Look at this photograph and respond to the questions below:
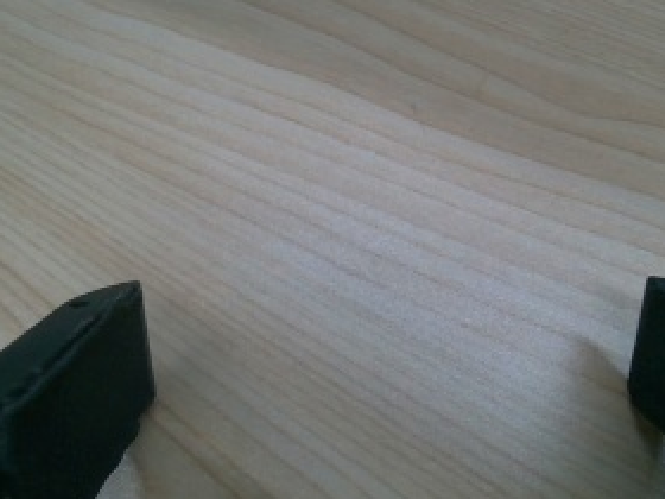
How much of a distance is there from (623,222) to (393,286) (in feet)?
0.182

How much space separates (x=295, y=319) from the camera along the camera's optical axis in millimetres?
106

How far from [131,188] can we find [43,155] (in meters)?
0.025

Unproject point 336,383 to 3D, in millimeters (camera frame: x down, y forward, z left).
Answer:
(26, 100, -1)

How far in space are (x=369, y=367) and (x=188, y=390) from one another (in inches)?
1.39

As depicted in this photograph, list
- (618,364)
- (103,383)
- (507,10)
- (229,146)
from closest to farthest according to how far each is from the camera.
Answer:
(103,383) < (618,364) < (229,146) < (507,10)

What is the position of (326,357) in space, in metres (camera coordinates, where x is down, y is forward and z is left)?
(0.022, 0.102, 0.001)

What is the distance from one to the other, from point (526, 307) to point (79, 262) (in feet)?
0.315

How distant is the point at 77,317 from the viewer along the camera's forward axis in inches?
2.83

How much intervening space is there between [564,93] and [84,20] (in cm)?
13.5

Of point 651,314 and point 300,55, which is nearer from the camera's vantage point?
point 651,314

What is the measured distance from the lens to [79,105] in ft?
0.442

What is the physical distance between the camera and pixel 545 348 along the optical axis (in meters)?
0.102

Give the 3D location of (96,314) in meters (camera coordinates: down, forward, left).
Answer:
(0.009, 0.073, 0.033)

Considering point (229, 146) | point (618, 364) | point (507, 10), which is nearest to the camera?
point (618, 364)

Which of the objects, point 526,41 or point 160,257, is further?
point 526,41

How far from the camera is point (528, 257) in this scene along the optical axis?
0.112 m

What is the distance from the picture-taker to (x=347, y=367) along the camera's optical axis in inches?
3.99

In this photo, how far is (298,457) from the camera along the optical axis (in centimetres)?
9.4

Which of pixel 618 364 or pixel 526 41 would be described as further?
pixel 526 41

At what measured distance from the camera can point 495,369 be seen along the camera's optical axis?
100mm

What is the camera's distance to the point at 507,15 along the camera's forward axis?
149 millimetres
